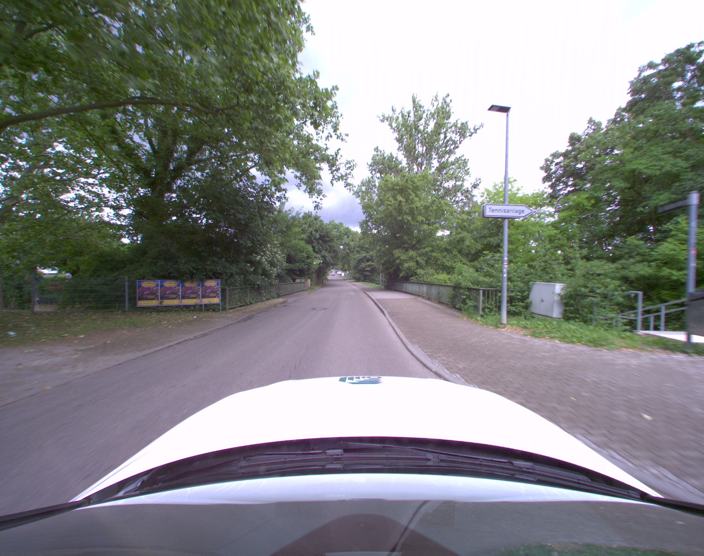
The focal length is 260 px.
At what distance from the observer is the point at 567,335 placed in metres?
5.77

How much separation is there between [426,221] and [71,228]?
2325cm

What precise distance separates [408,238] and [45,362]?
21.2 metres

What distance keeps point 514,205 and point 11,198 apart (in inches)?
1163

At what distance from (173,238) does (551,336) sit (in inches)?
527

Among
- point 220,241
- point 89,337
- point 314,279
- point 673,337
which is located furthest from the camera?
point 314,279

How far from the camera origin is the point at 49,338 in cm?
636

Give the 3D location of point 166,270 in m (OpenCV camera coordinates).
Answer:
(-7.60, -0.23, 10.52)

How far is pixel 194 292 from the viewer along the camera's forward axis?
35.7 feet

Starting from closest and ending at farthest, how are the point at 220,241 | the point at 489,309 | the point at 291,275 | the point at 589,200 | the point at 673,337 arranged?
the point at 673,337
the point at 489,309
the point at 220,241
the point at 589,200
the point at 291,275

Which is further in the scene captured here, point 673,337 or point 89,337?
point 89,337

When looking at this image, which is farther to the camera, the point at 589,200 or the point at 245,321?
the point at 589,200

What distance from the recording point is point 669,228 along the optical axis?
11.3 m

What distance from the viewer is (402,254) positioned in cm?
2276

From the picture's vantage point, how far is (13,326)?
6.97 m

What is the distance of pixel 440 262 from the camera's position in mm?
22333

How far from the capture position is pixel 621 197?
1737 centimetres

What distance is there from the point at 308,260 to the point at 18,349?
2342 centimetres

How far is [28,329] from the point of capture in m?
6.86

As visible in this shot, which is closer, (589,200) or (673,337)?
(673,337)

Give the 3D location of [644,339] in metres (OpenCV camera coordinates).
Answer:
(5.98, 1.30, 5.47)

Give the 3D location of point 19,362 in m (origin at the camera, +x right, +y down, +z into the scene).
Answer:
(-6.23, 1.56, 4.86)

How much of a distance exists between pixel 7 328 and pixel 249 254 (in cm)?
795
